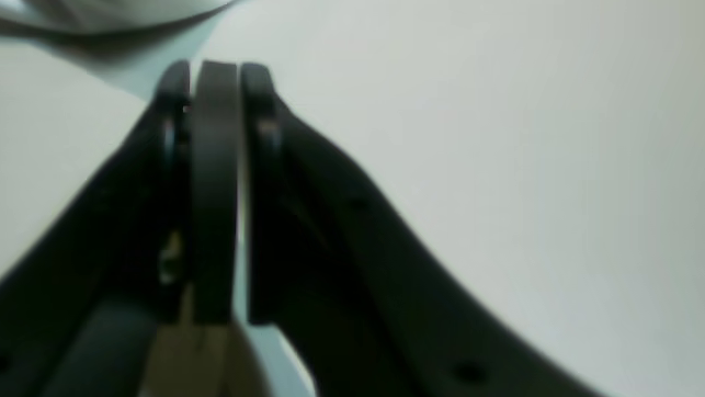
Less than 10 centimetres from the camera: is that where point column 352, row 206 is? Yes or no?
Yes
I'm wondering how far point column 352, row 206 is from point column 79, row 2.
About 12.2 centimetres
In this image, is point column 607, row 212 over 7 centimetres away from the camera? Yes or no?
Yes
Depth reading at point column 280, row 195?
About 8.9 centimetres
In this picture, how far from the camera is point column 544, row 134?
About 15.8 centimetres
